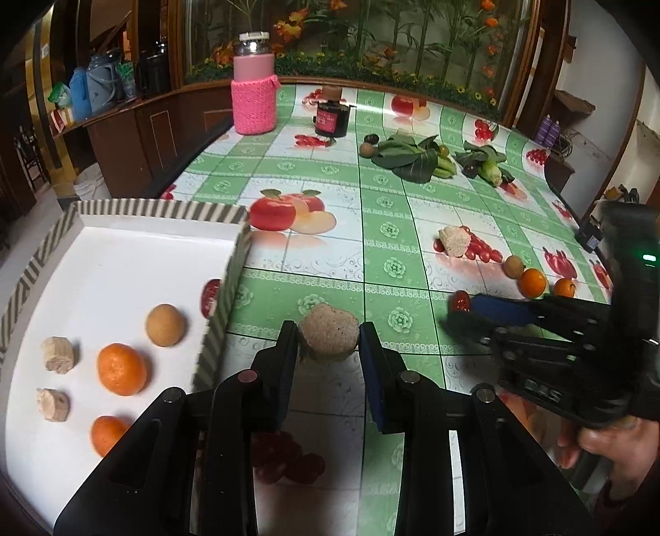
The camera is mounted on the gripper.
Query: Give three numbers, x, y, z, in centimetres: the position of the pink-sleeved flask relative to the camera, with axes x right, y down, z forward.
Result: (-11.7, -28.6, 31.7)
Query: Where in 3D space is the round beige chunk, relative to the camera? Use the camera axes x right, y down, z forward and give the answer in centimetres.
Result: (0.1, 3.1, 11.0)
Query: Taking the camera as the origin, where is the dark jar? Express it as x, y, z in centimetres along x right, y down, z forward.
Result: (0.9, -25.6, 36.9)
